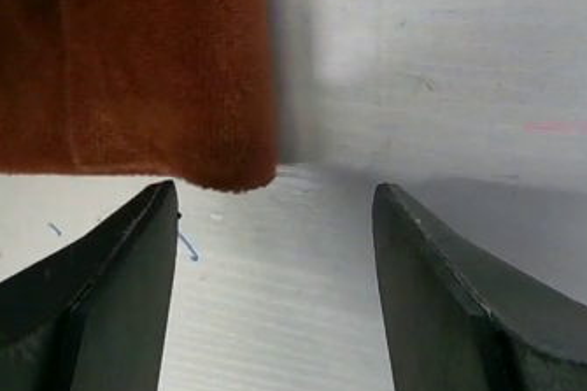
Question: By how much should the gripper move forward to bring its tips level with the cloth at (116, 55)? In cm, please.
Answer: About 3.7 centimeters

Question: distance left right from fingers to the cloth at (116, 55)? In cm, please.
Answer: Left 3.8 centimeters

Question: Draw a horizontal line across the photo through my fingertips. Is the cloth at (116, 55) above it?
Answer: Yes

